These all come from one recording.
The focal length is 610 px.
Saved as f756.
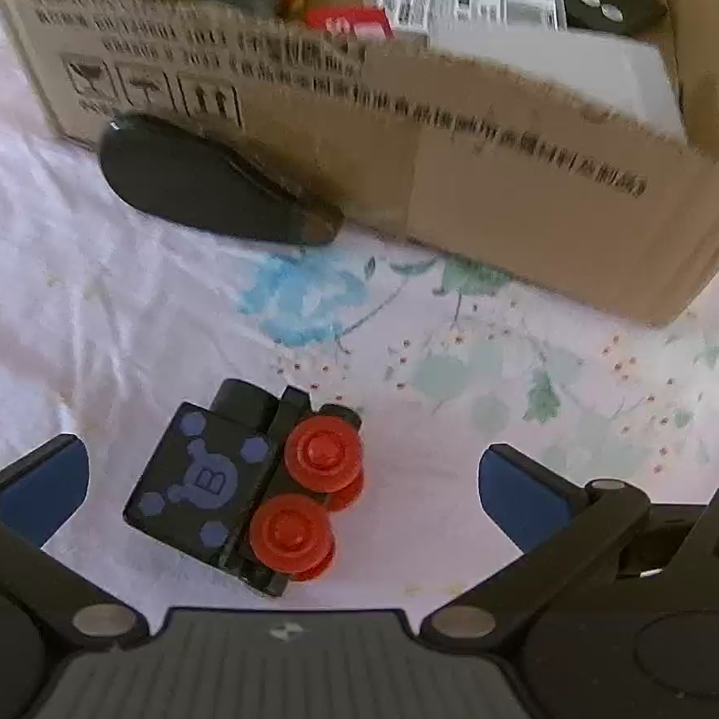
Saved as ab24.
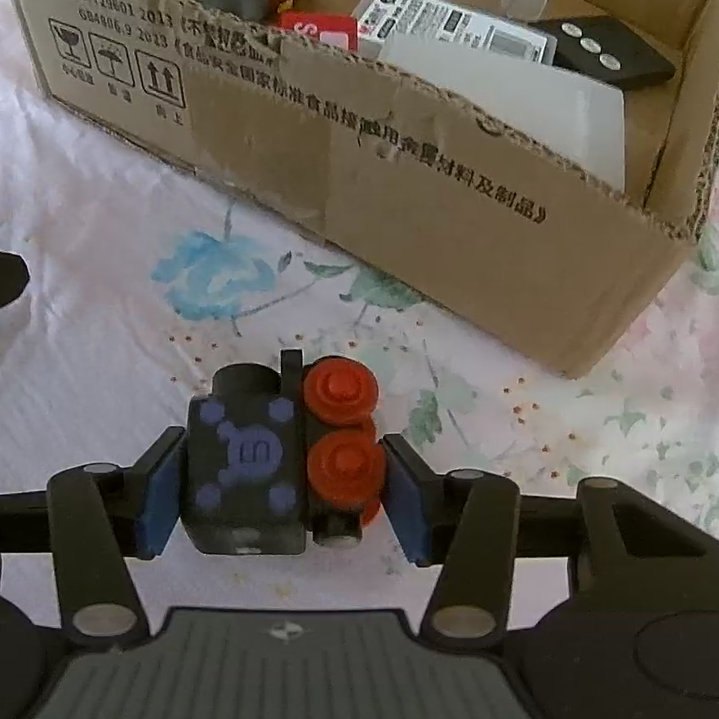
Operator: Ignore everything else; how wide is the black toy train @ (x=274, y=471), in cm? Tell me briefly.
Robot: Around 4.2 centimeters, I'd say.
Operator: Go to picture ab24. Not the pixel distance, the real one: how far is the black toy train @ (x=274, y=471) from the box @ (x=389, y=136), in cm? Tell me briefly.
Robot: That's roughly 8.7 centimeters.
